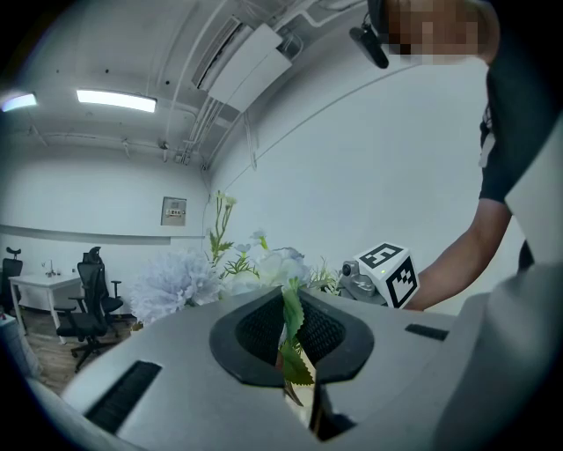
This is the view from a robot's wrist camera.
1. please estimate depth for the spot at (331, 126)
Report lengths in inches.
approx. 30.8 in
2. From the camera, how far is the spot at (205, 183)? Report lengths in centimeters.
approx. 252.6 cm
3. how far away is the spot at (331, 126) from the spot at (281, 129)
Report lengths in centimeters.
approx. 55.0 cm
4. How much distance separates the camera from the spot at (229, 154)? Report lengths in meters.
approx. 1.958 m
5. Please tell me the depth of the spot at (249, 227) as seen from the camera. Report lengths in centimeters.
approx. 139.6 cm
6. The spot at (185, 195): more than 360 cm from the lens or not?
no
